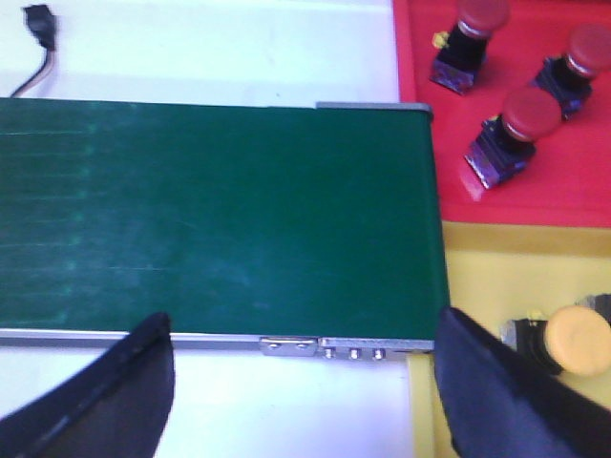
Q1. Tell me whether the red button seen at (531, 112) needs to go down or up in the image to reach the yellow button seen at (578, 334).
[A] up [B] down
A1. B

Q2. In the photo, compared with the red button seen at (531, 112), is the red tray seen at (563, 190) down or up?
[A] down [B] up
A2. A

Q3. The gripper's maximum opening is 2 cm. Is the red button seen at (531, 112) too wide to go between the fingers?
[A] No [B] Yes
A3. B

Q4. which way should the red button seen at (531, 112) move sideways to be horizontally centered in the image? pick one please.
[A] left [B] right
A4. A

